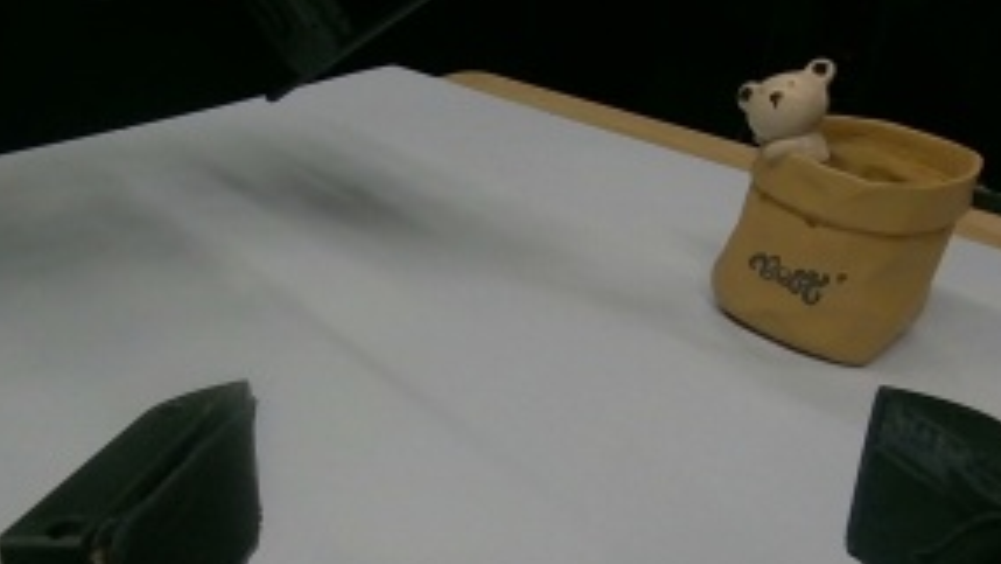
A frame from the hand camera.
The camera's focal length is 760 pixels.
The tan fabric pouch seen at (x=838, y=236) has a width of 7 centimeters.
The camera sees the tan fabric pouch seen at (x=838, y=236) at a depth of 28 centimeters.
